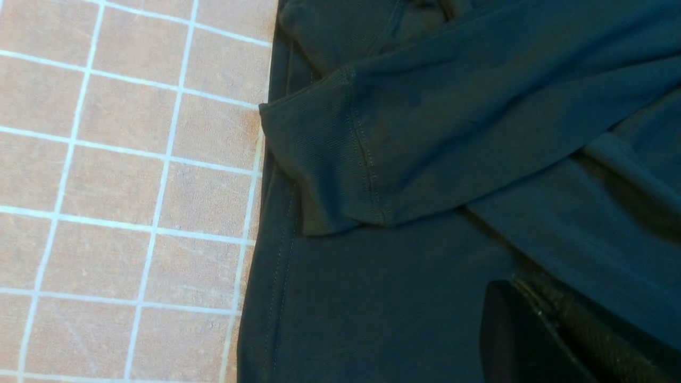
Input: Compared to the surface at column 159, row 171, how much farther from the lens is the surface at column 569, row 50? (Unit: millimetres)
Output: Approximately 65 mm.
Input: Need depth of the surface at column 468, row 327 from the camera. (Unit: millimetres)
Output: Approximately 306 mm.
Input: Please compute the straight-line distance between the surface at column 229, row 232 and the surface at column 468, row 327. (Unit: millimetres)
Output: Approximately 160 mm.
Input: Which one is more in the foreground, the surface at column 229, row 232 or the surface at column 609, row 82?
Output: The surface at column 229, row 232.
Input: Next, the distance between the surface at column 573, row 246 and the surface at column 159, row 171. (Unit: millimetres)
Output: Approximately 263 mm.
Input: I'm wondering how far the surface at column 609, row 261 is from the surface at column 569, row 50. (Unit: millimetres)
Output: Approximately 146 mm.
